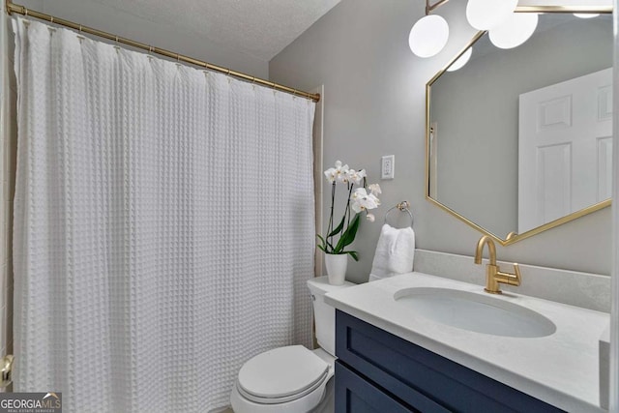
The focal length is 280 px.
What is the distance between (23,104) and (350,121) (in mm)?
1444

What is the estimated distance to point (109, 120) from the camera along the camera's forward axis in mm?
1220

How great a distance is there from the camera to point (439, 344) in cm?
61

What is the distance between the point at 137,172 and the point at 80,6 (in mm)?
1238

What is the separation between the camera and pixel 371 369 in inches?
30.6

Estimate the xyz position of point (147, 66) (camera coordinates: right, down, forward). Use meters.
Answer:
(-0.75, -0.65, 1.29)

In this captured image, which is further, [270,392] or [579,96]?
[270,392]

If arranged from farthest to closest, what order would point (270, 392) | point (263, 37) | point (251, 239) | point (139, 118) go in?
point (263, 37) > point (251, 239) > point (139, 118) > point (270, 392)

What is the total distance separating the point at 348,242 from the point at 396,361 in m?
0.82

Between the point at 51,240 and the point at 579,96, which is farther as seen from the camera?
the point at 51,240

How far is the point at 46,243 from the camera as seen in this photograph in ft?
3.59

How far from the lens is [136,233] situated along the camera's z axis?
4.11 feet

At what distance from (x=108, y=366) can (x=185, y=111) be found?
122cm

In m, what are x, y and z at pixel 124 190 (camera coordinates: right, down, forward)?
(-0.83, -0.07, 1.24)

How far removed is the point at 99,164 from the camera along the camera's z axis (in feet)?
3.93

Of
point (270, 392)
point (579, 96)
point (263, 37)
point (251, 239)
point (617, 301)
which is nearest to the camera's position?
point (617, 301)

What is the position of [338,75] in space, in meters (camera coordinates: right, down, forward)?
(0.18, -0.79, 1.68)

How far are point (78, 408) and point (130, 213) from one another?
32.1 inches

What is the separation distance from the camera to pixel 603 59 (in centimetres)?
81

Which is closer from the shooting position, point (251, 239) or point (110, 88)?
point (110, 88)

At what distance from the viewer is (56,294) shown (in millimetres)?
1113

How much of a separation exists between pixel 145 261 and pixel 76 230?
0.95 feet

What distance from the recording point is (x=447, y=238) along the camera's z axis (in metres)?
1.15
